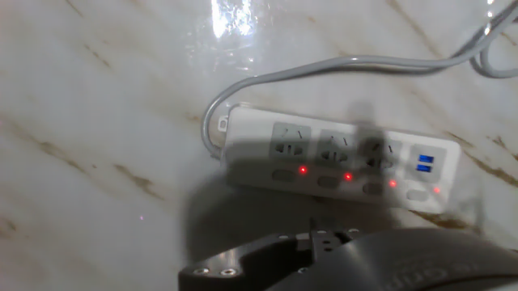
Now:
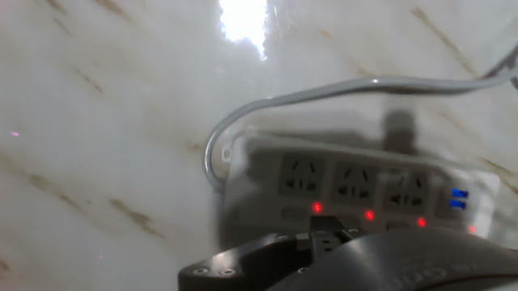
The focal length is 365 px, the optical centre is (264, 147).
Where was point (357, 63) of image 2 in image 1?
[338, 45]
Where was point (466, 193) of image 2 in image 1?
[431, 158]
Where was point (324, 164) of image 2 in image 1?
[309, 132]
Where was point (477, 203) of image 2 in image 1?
[440, 167]
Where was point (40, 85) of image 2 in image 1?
[52, 59]
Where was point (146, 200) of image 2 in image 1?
[148, 166]
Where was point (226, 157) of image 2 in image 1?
[222, 127]
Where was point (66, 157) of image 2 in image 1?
[75, 126]
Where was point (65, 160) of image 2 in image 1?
[74, 129]
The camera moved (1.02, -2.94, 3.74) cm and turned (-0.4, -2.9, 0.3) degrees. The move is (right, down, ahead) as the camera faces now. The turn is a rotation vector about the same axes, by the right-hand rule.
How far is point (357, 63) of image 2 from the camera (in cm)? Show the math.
In image 1: (338, 45)
Lens distortion: small
Corrected for the turn = (338, 45) rotated by (0.4, 2.9, -0.3) degrees = (357, 41)
Shift in y = 41 - 63 = -22 px
Pixels from centre = 41 - 147 = -106 px
Depth = (focal length * move down - pixels from centre * move ahead) / shift = (365 * (-2.94) - (-106) * 3.74) / (-22) = (-1073.1 - (-396.44)) / (-22) = -676.66 / (-22) = 30.8 cm
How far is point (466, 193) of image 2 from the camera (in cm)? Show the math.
In image 1: (431, 158)
Lens distortion: small
Corrected for the turn = (431, 158) rotated by (0.4, 2.9, -0.3) degrees = (454, 155)
Shift in y = 155 - 193 = -38 px
Pixels from centre = 155 - 147 = 8 px
Depth = (focal length * move down - pixels from centre * move ahead) / shift = (365 * (-2.94) - 8 * 3.74) / (-38) = (-1073.1 - 29.92) / (-38) = -1103.02 / (-38) = 29.0 cm
